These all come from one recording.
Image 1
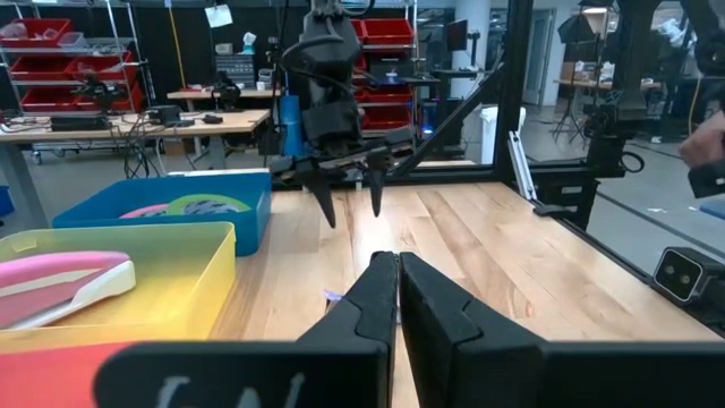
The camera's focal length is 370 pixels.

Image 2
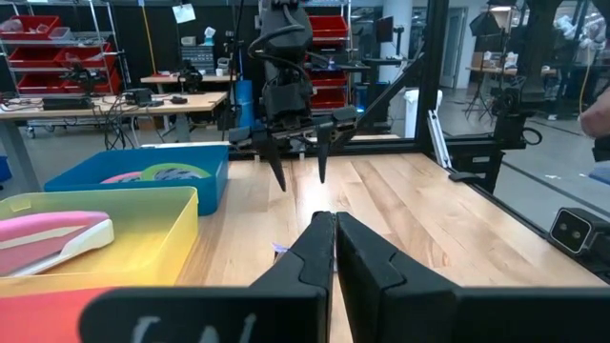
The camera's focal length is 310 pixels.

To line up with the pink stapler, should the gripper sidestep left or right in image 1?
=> left
